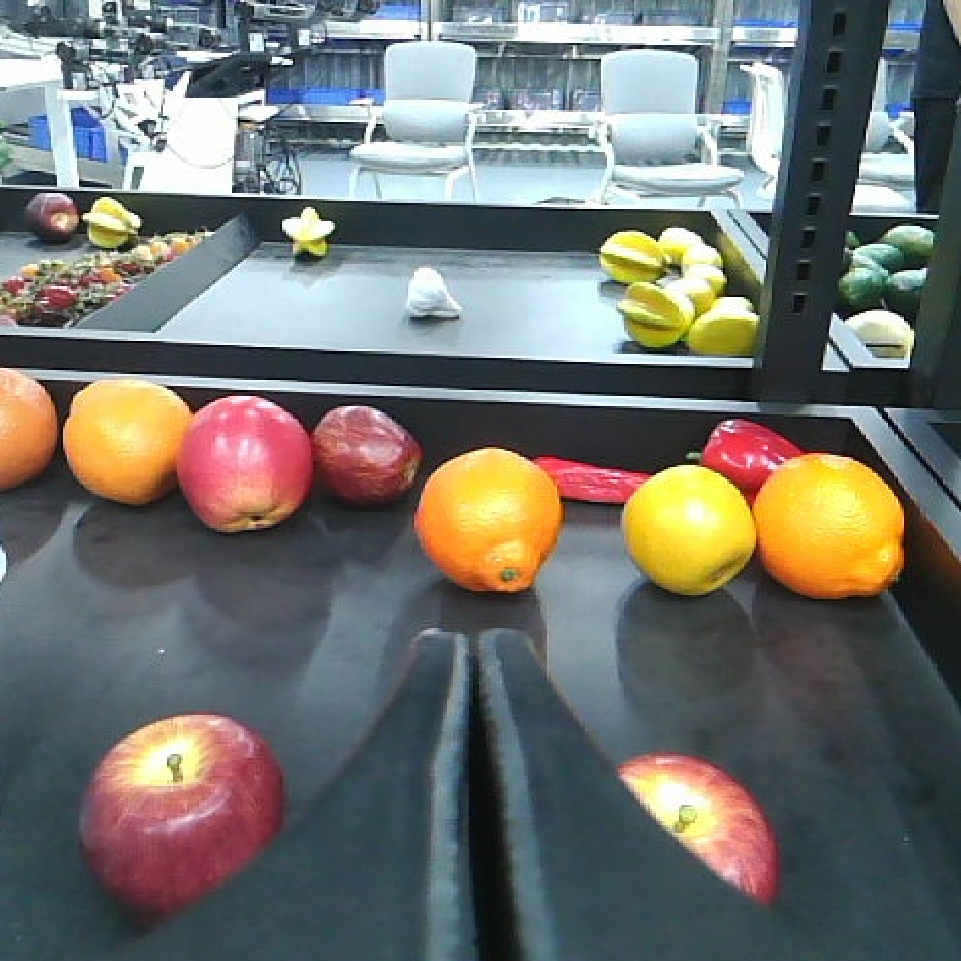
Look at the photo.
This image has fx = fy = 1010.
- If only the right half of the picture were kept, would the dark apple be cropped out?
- Yes.
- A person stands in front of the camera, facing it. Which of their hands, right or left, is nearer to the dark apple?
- Right.
